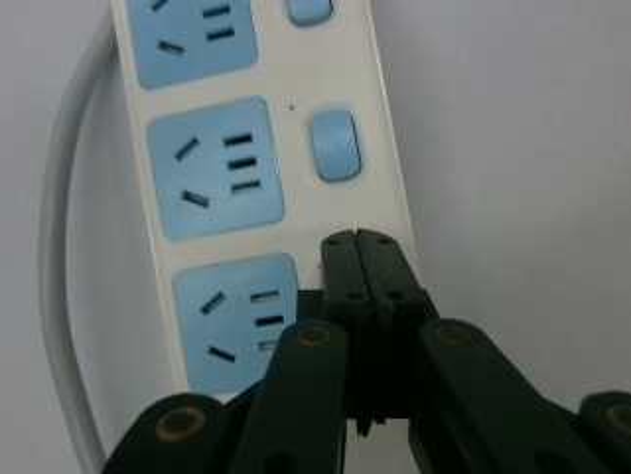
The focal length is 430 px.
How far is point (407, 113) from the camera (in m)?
0.14
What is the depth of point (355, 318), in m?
0.07
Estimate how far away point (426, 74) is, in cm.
13.9
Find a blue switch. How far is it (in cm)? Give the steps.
Location: (334, 145)
Edges: (329, 109), (341, 179)
Span in the image = √((341 - 329)² + (179 - 109)²) = 71 px
Actual span ≈ 1.8 cm
Depth = focal length · actual span / span in the image = 430 · 1.8 / 71 = 10.9 cm
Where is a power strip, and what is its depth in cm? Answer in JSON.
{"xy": [381, 109], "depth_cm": 11.1}
